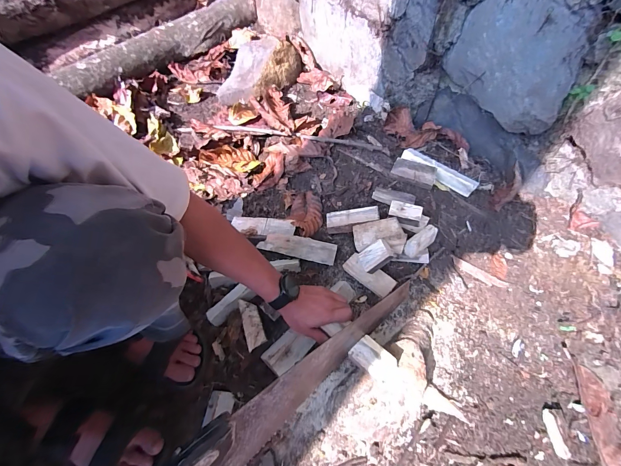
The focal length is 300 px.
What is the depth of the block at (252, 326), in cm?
57.0
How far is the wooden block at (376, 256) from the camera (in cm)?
59.3
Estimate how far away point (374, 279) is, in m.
0.601
